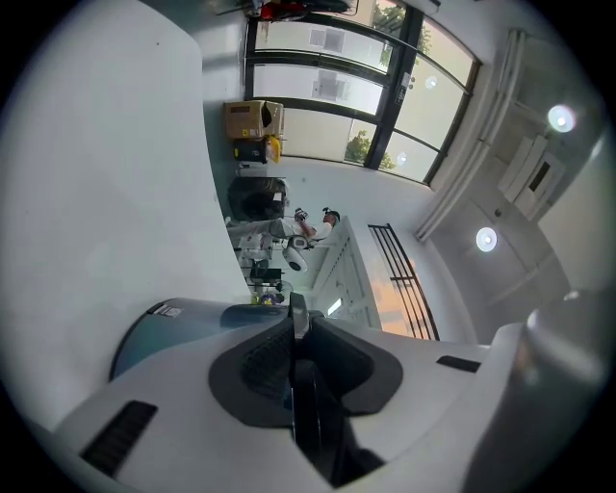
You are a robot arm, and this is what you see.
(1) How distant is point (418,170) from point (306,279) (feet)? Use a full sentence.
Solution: From point (306,279) to point (418,170) it is 16.6 feet.
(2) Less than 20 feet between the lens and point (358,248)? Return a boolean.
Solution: True
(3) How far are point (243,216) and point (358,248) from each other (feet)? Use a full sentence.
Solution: The 3D distance between point (243,216) and point (358,248) comes to 7.2 feet.
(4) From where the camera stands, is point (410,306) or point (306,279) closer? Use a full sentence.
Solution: In this photo, of point (410,306) and point (306,279), the one closer to the camera is point (410,306).
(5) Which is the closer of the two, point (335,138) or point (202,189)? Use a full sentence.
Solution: Of point (202,189) and point (335,138), the one nearer the lens is point (202,189).
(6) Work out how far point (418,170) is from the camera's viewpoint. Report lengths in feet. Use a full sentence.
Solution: Seen from the camera, point (418,170) lies at a depth of 8.9 feet.
